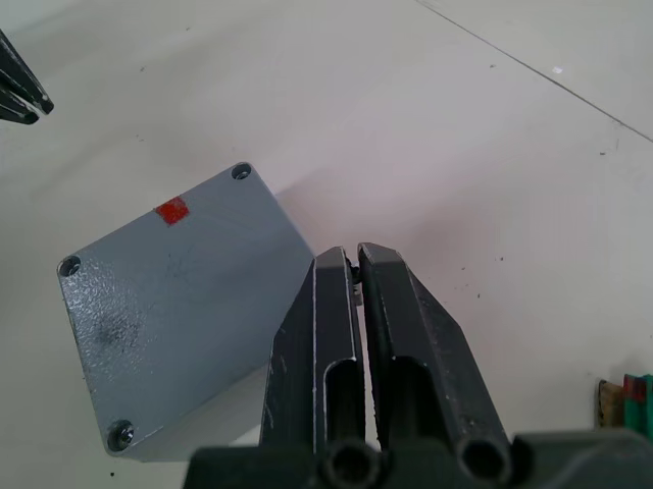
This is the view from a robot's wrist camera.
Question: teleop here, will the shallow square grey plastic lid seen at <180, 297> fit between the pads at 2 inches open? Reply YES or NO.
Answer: NO

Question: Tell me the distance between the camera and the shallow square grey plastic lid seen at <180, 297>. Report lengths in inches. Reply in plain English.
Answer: That's 4.5 inches.

